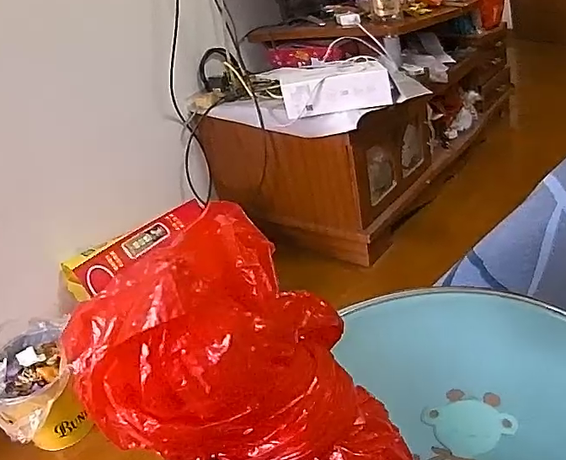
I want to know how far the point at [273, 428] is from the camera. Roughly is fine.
About 4 inches
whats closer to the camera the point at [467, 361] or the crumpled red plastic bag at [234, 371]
The crumpled red plastic bag at [234, 371]
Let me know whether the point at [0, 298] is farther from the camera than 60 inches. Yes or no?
No
